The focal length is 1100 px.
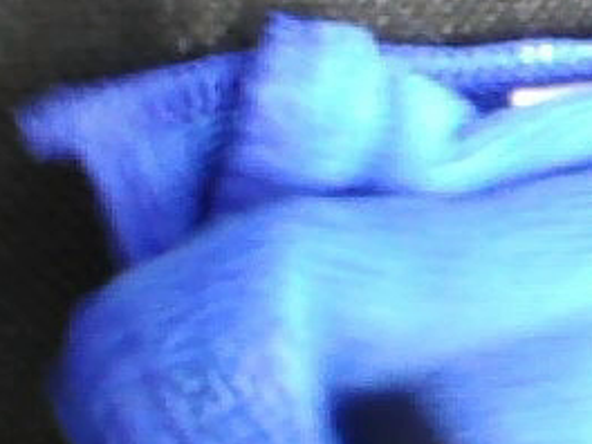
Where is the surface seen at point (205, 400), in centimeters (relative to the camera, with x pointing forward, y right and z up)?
(8.5, -0.7, -1.4)

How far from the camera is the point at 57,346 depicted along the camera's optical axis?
4.62 inches

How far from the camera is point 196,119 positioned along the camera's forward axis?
10.7cm

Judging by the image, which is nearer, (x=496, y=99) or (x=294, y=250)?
(x=294, y=250)

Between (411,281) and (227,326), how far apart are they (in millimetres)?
28

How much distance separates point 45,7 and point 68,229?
2.3 centimetres

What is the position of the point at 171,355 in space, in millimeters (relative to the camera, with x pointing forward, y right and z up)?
(86, -10, -10)

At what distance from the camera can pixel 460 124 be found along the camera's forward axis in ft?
0.390

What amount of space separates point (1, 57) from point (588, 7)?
0.237 ft

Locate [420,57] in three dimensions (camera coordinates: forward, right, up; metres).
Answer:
(0.126, 0.014, 0.019)

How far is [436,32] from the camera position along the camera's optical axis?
129 millimetres

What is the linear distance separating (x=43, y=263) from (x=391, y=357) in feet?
0.122

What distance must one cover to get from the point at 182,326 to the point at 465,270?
3.7 cm

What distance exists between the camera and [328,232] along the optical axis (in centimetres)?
10.6

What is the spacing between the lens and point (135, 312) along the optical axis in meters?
0.089

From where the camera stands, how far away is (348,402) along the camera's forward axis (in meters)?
0.101

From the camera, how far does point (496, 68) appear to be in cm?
12.7

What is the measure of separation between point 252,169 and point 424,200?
20 millimetres

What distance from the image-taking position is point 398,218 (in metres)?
0.113
